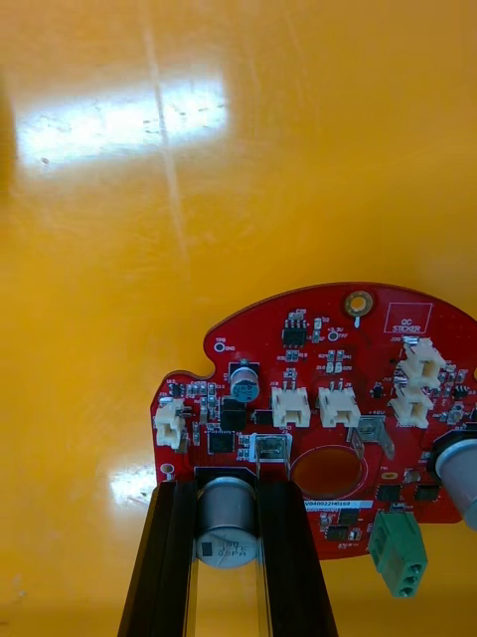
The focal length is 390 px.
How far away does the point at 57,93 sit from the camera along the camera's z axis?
0.333 feet

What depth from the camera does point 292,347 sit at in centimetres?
9.3

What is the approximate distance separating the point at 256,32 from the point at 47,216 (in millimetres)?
73

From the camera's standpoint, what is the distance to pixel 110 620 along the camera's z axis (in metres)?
0.149

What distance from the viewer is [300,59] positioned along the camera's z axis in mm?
95

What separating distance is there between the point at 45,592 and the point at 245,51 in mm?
195

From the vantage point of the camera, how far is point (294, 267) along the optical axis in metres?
0.108

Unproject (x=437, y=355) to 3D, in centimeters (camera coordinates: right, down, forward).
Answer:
(4.8, 1.1, 9.0)

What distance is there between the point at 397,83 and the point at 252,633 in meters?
0.187

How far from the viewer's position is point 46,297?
0.382ft

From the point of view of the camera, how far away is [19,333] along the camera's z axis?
120mm

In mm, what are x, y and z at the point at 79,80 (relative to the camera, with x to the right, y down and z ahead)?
(-39, -59, 100)

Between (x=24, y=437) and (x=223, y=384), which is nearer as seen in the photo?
(x=223, y=384)

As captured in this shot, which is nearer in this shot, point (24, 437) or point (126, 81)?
point (126, 81)

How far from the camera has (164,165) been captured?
0.341 ft

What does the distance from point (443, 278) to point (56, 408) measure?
0.123 metres

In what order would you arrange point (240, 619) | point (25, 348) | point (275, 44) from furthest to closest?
point (240, 619) → point (25, 348) → point (275, 44)
